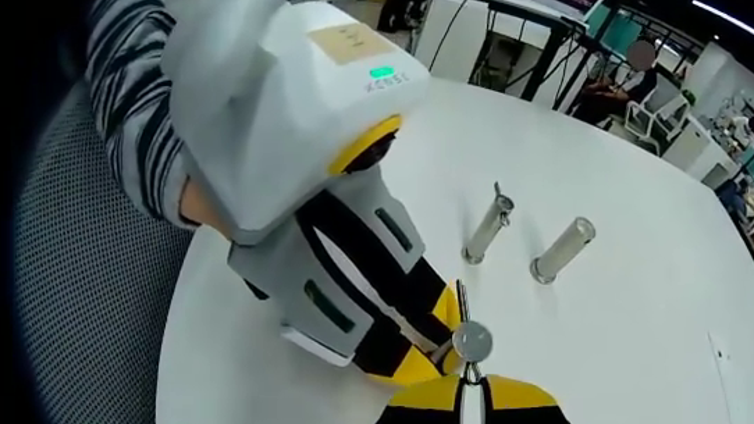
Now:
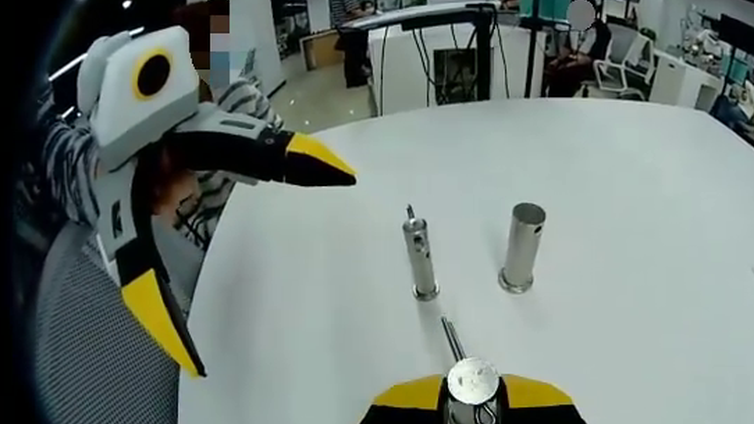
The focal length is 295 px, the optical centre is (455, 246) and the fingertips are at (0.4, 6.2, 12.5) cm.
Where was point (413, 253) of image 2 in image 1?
[489, 222]
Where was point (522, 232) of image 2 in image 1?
[573, 239]
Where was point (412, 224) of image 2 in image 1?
[503, 201]
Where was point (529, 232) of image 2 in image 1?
[579, 241]
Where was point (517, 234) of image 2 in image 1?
[567, 238]
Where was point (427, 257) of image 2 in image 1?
[498, 231]
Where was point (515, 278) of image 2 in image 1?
[545, 271]
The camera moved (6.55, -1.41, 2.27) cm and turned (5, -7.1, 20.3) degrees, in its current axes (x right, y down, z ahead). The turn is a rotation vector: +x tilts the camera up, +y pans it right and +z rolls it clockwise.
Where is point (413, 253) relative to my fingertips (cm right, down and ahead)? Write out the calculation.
In image 1: (489, 222)
Lens distortion: small
Without the rotation = (489, 222) rotated by (-5, 7.1, -20.3) degrees = (520, 230)
Shift in x = 520 - 413 = 107 px
Pixels from centre = 520 - 455 = 65 px
Depth = (focal length · move right - pixels from centre · move ahead) / shift = (295 · 6.55 - 65 · 2.27) / 107 = (1932.25 - 147.55) / 107 = 1784.7 / 107 = 16.7 cm
Right of the camera = (x - centre x) · depth / focal length = (413 - 455) · 16.7 / 295 = -2.4 cm
Down from the camera = (y - centre y) · depth / focal length = (253 - 246) · 16.7 / 295 = 0.4 cm
From the fingertips = (right, down, depth) - fingertips = (-2.4, 0.4, 16.7) - (0.4, 6.2, 12.5) = (-2.8, -5.8, 4.2) cm
Between the fingers? no
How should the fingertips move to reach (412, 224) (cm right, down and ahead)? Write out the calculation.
In image 1: (503, 201)
Lens distortion: small
Without the rotation = (503, 201) rotated by (-5, 7.1, -20.3) degrees = (525, 205)
Shift in x = 525 - 412 = 113 px
Pixels from centre = 525 - 455 = 70 px
Depth = (focal length · move right - pixels from centre · move ahead) / shift = (295 · 6.55 - 70 · 2.27) / 113 = (1932.25 - 158.9) / 113 = 1773.35 / 113 = 15.7 cm
Right of the camera = (x - centre x) · depth / focal length = (412 - 455) · 15.7 / 295 = -2.3 cm
Down from the camera = (y - centre y) · depth / focal length = (224 - 246) · 15.7 / 295 = -1.2 cm
From the fingertips = (right, down, depth) - fingertips = (-2.3, -1.2, 15.7) - (0.4, 6.2, 12.5) = (-2.7, -7.4, 3.2) cm
Between the fingers? no
